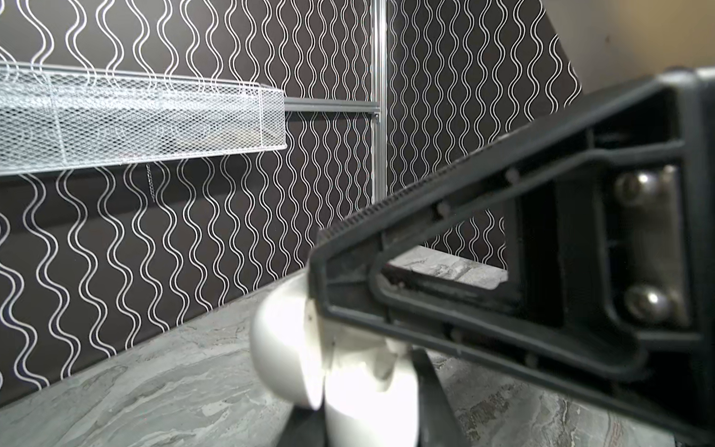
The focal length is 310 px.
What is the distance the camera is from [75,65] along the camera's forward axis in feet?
1.57

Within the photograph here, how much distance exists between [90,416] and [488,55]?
0.96 m

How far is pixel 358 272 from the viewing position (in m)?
0.07

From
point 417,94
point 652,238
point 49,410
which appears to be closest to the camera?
point 652,238

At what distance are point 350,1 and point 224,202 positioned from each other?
63.3 cm

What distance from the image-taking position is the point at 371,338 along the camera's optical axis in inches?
3.19

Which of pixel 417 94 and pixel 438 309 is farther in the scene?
pixel 417 94

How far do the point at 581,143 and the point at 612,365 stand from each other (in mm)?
41

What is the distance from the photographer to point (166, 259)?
629 millimetres

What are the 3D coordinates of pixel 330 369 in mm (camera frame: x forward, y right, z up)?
(73, -6, -30)

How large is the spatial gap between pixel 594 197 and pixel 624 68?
4.9 centimetres

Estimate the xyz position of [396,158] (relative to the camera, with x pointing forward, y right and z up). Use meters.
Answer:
(1.003, 0.131, 0.207)

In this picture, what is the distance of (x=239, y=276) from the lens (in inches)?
29.38

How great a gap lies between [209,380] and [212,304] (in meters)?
0.24

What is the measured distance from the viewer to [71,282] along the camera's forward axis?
0.53m

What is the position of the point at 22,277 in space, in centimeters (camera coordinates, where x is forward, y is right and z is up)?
(49.1, -48.6, -7.1)

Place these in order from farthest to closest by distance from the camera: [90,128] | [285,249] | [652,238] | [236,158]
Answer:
1. [285,249]
2. [236,158]
3. [90,128]
4. [652,238]

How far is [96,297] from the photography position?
1.840 ft

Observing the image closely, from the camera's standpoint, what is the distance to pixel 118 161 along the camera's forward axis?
423mm

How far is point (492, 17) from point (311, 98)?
19.12 inches

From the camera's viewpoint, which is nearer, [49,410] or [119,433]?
[119,433]

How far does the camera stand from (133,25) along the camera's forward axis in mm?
518

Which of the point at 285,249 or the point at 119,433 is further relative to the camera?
the point at 285,249
